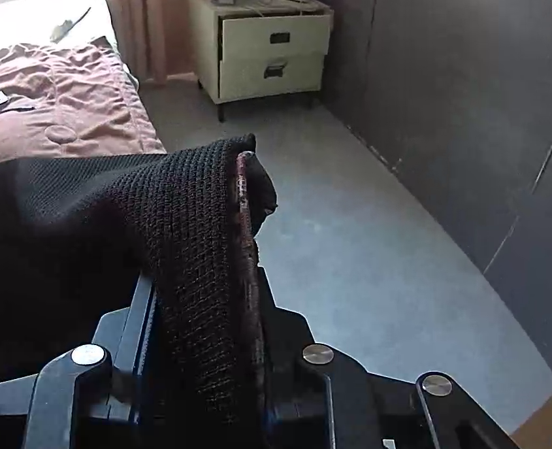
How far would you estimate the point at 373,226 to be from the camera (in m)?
1.16

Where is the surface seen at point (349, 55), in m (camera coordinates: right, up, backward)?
(0.269, 0.572, -1.340)

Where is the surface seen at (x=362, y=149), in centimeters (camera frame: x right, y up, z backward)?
(31.1, 25.9, -144.2)

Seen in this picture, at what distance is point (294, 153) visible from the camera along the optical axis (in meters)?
1.40

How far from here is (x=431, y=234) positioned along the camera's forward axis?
114.1 cm

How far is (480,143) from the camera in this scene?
0.94 metres

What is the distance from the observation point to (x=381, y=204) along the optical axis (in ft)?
4.03

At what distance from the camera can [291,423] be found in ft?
0.24

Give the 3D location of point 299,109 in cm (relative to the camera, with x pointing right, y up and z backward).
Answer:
(10.2, 45.6, -162.3)

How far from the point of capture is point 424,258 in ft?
3.53

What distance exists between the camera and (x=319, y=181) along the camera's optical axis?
4.225 feet

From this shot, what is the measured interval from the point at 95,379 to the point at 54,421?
1.5 cm

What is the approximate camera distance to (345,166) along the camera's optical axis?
1.35 metres
